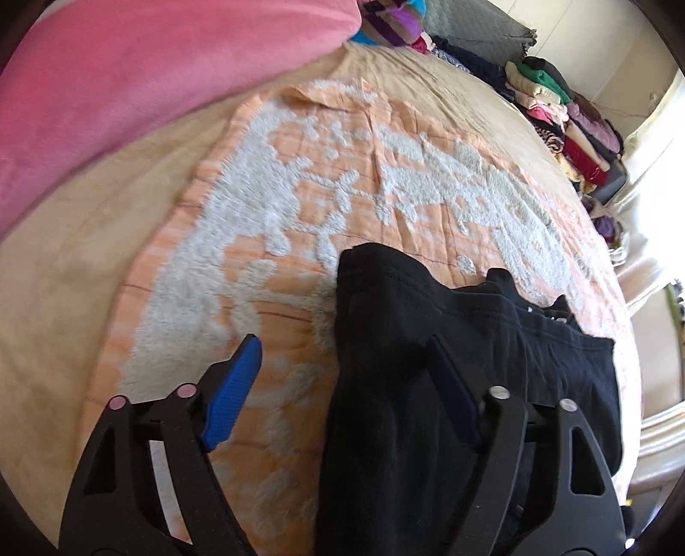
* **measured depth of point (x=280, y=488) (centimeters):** 10.1
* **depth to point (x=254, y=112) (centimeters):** 23.6
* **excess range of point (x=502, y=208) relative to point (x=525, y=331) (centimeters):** 12.2
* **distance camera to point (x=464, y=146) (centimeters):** 32.6
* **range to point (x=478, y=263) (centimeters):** 22.7
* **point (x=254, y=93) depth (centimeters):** 27.3
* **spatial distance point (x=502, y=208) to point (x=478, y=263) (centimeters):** 13.9
